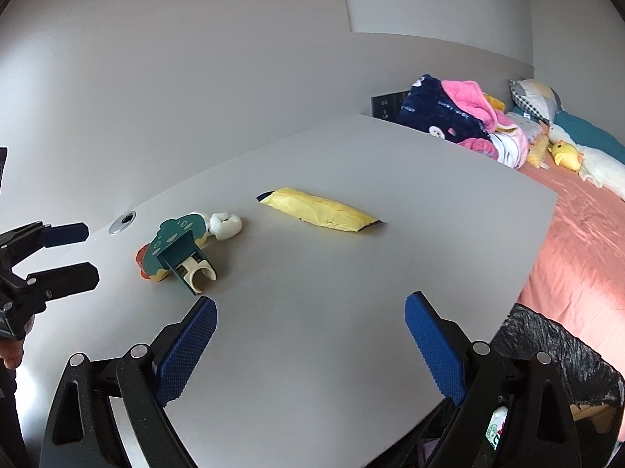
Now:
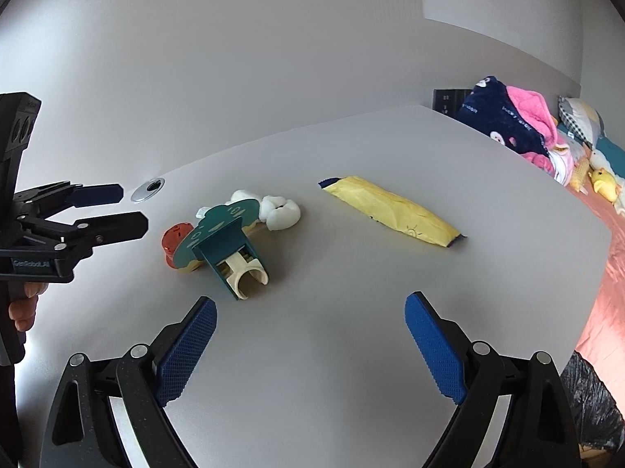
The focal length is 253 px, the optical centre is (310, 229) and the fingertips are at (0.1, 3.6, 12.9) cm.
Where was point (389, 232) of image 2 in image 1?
[313, 227]
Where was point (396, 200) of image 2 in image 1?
[317, 201]
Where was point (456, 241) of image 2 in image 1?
[370, 226]
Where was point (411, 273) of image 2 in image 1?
[331, 258]
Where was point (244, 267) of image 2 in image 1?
[196, 267]
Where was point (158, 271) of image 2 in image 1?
[134, 283]
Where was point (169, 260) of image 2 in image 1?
[142, 271]
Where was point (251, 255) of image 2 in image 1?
[200, 258]
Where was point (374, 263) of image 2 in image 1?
[300, 254]
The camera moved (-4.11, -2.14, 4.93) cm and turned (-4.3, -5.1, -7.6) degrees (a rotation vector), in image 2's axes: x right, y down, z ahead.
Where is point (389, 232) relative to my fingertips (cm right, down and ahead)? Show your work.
Same point in image 1: (313, 227)
Lens distortion: small
Corrected for the turn = (313, 227) rotated by (4.3, 5.1, 7.6) degrees = (337, 210)
Shift in x = 337 - 389 = -52 px
Pixels from centre = 337 - 310 = 27 px
Depth = (focal length × move right - pixels from centre × move ahead) / shift = (253 × (-4.11) - 27 × 4.93) / (-52) = (-1039.83 - 133.11) / (-52) = -1172.94 / (-52) = 22.6 cm
Right of the camera ≈ 7.3 cm
Down from the camera ≈ 0.2 cm
From the fingertips = (right, down, depth) - fingertips = (7.3, 0.2, 22.6) - (0.1, 3.6, 12.9) = (7.2, -3.4, 9.7) cm
Is that point where the fingertips would close? no
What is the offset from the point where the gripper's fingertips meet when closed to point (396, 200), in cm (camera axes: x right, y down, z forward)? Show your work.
Same point in image 1: (317, 201)
Lens distortion: too large to triangulate
Estimated depth ≈ 22.2 cm
Right of the camera ≈ 7.9 cm
Down from the camera ≈ -2.7 cm
From the fingertips = (right, down, depth) - fingertips = (7.9, -2.7, 22.2) - (0.1, 3.6, 12.9) = (7.8, -6.3, 9.3) cm
Is that point where the fingertips would close? no
